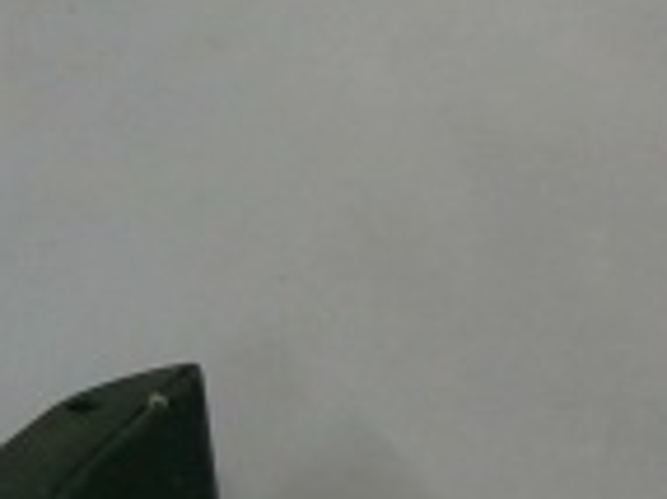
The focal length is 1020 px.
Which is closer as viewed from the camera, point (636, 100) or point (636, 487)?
point (636, 487)

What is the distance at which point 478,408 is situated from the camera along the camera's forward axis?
0.345ft

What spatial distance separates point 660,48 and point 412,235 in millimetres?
40

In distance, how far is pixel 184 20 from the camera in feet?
0.472

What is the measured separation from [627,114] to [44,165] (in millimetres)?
70

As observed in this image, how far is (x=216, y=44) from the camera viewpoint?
14.1 centimetres

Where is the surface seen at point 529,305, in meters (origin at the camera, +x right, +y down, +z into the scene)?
(0.021, 0.006, 0.110)

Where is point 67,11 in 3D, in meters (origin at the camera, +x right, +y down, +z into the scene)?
(-0.033, -0.031, 0.149)

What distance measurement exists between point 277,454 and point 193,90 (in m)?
0.051

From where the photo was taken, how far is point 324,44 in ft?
0.448

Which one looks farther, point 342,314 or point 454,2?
point 454,2

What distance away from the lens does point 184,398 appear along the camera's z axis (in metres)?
0.086

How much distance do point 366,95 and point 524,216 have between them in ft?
0.089

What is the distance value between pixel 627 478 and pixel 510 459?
0.040ft

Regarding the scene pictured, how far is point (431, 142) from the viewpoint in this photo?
0.125m

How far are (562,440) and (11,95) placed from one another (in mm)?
83

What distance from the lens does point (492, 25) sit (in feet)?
0.436

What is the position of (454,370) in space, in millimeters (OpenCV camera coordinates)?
(13, 13, 108)

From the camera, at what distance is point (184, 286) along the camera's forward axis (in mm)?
121

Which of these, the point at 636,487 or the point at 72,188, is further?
the point at 72,188

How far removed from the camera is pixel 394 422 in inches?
4.19
